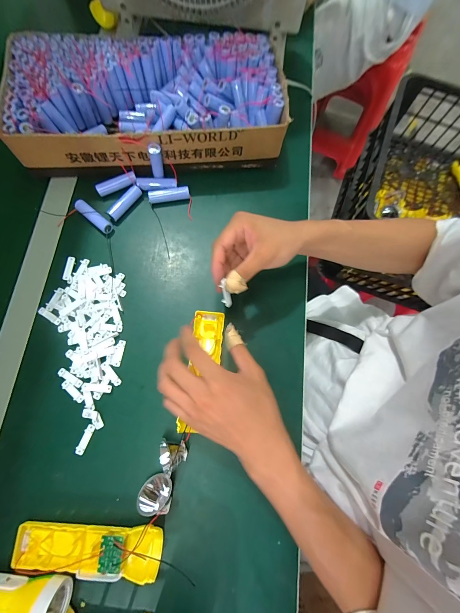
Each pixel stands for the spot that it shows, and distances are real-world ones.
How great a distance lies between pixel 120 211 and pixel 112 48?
0.855ft

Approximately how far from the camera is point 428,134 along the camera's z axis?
27.53 inches

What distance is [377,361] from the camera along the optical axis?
0.388 metres

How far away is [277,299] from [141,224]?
0.829ft

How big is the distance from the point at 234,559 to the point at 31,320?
1.372 feet

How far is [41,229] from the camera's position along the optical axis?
39.3 centimetres

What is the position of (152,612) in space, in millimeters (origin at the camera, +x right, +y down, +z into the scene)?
(-89, 353, 273)

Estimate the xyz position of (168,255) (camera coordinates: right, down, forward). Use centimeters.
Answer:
(-9.9, -7.9, 41.2)

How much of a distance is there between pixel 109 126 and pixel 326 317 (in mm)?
526

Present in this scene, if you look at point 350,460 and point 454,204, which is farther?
point 454,204

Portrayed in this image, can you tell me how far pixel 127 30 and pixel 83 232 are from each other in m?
0.430

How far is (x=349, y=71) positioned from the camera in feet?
3.152

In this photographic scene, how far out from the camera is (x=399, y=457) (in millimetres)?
261

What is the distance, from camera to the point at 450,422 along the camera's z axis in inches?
9.63

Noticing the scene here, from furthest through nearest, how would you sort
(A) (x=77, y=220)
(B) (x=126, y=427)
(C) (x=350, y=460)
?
1. (A) (x=77, y=220)
2. (B) (x=126, y=427)
3. (C) (x=350, y=460)

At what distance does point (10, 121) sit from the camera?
378 millimetres

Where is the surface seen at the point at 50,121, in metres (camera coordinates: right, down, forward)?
(-0.272, -0.279, 0.403)

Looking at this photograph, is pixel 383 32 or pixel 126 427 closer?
pixel 126 427

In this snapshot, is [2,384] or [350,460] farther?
[2,384]

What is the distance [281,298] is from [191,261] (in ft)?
0.504

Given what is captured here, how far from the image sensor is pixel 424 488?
0.222 meters

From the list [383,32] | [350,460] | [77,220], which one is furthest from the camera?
[383,32]

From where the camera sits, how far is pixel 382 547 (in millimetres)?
244
